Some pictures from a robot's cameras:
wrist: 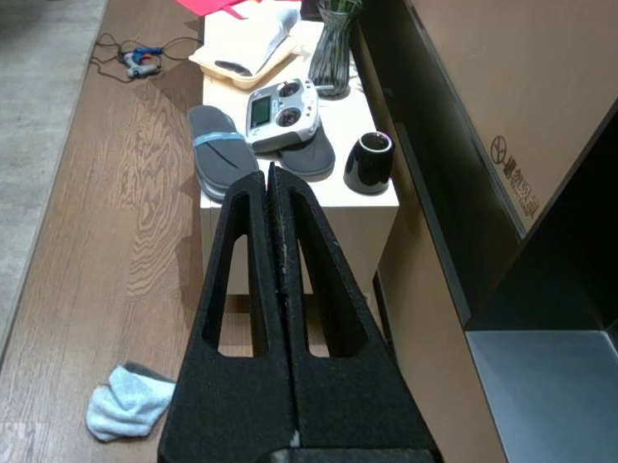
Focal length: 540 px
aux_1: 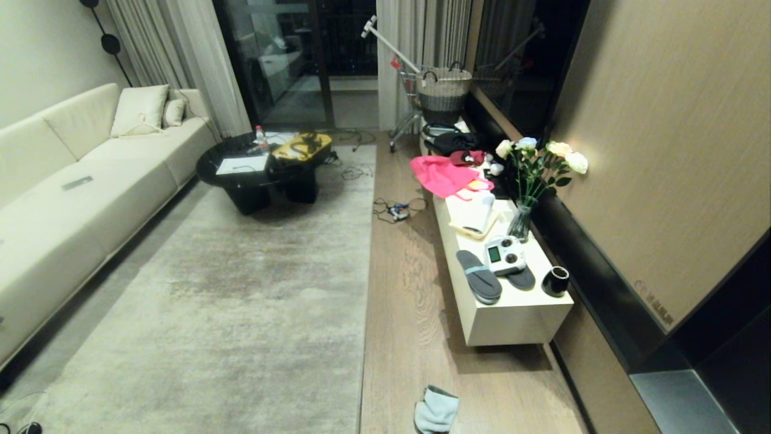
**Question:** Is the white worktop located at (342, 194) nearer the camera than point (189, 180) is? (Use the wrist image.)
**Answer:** yes

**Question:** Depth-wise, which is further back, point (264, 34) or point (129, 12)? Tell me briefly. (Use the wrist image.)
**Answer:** Farther: point (129, 12)

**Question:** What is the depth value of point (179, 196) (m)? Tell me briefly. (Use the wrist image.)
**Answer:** 1.53 metres.

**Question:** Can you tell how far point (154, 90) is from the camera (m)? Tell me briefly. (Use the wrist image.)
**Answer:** 1.84 metres or so.

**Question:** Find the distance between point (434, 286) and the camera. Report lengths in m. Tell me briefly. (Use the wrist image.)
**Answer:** 1.06 metres from the camera.

